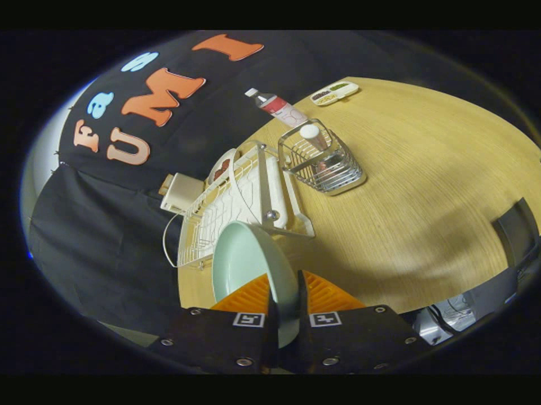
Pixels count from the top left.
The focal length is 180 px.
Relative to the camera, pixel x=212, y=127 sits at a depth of 69.1 cm.
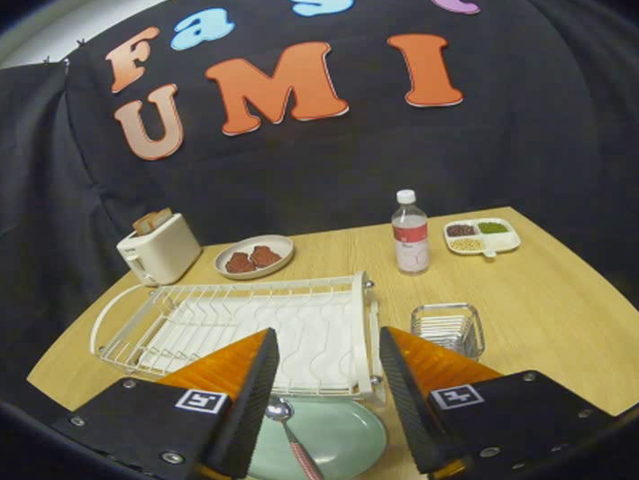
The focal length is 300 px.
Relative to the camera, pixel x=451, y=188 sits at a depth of 67.7 cm.
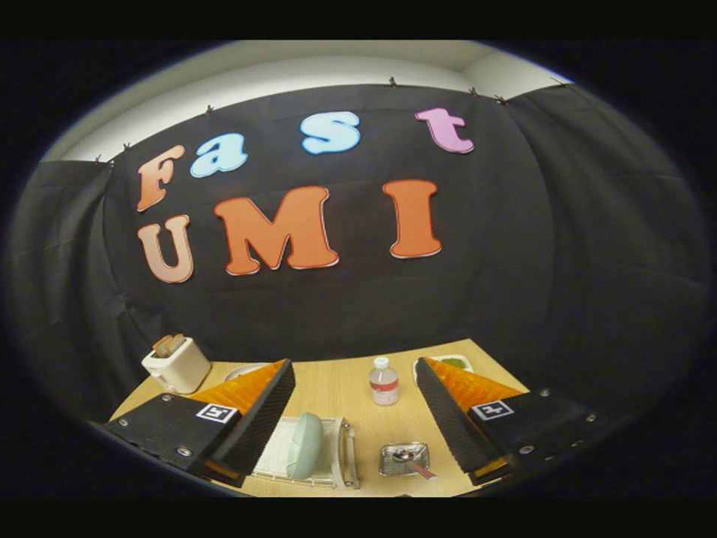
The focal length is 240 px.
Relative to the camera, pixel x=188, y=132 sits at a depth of 52.0 cm.
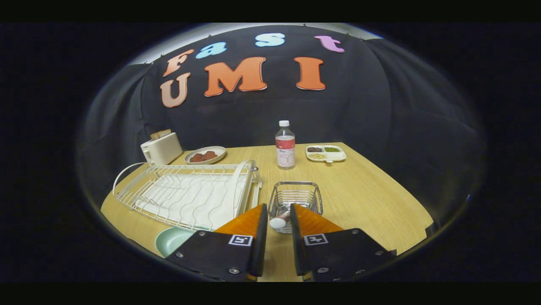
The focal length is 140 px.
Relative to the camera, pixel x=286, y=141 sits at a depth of 38.9 cm.
